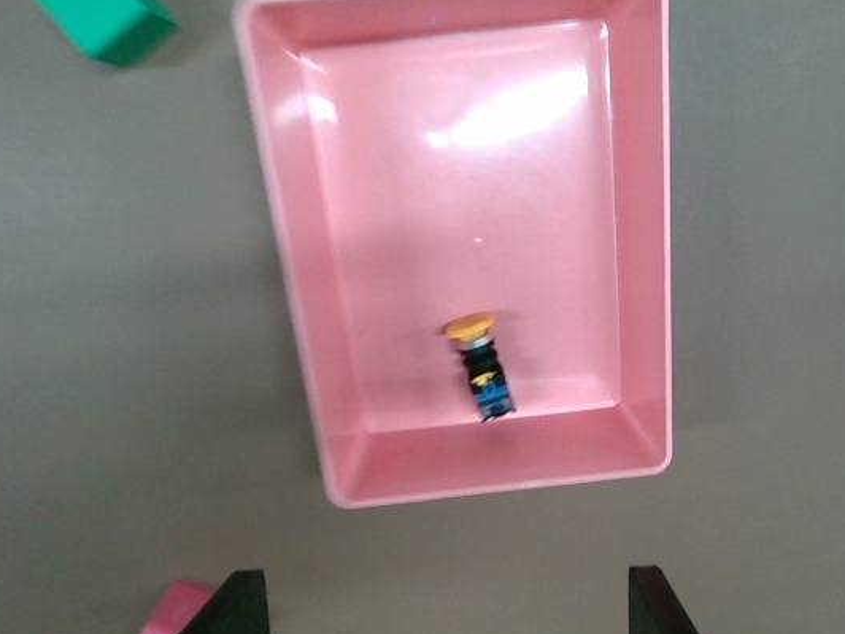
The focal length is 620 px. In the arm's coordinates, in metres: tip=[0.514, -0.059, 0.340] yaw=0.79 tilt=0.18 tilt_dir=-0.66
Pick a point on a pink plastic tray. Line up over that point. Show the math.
Pink plastic tray: at (463, 129)
Where the gripper would land: (461, 303)
Error right in the picture ~ 0.004 m
Error up in the picture ~ 0.131 m
Picture right, in the arm's axes = (cos(yaw), sin(yaw)) = (cos(0.79), sin(0.79)) = (0.704, 0.710)
Picture up, in the arm's axes = (-sin(yaw), cos(yaw)) = (-0.710, 0.704)
Move = error right * picture right + error up * picture up = 0.004 * (0.704, 0.710) + 0.131 * (-0.710, 0.704) = (-0.090, 0.095) m
New position = tip + move = (0.514, -0.059) + (-0.090, 0.095) = (0.424, 0.036) m
Distance to move = sqrt((-0.090)**2 + 0.095**2) = 0.131 m
Lined up before the move (within 0.02 m)? 0.131 >= 0.02, so no
